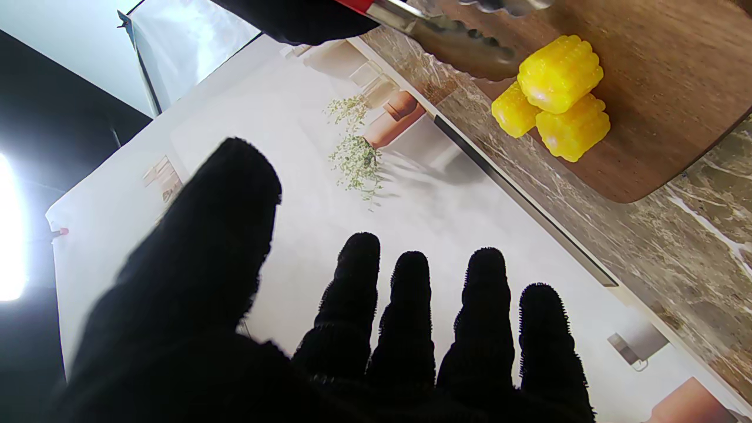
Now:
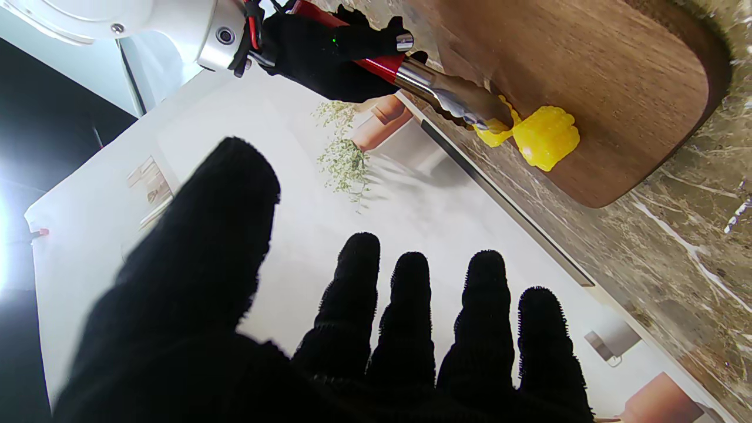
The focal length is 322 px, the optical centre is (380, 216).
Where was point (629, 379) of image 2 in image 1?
[656, 384]
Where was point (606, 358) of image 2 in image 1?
[631, 362]
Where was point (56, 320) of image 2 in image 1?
[74, 317]
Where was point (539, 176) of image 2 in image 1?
[561, 170]
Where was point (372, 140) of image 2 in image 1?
[384, 136]
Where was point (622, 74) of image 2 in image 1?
[664, 52]
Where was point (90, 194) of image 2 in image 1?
[106, 193]
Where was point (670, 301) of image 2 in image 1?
[706, 302]
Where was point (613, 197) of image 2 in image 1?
[645, 191]
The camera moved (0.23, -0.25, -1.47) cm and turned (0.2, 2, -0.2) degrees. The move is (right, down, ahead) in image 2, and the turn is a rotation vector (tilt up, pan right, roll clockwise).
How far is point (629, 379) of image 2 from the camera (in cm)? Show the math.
Match in image 1: (656, 384)
Lens distortion: small
Corrected for the turn = (656, 384) rotated by (-0.2, -2, 0.2) degrees = (637, 382)
Disparity in x = 637 - 629 = 8 px, too small to triangulate
Estimated depth ≈ 52.0 cm
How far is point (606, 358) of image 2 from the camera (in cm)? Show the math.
Match in image 1: (631, 362)
Lens distortion: small
Corrected for the turn = (631, 362) rotated by (-0.2, -2, 0.2) degrees = (613, 360)
Disparity in x = 613 - 606 = 7 px, too small to triangulate
Estimated depth ≈ 53.8 cm
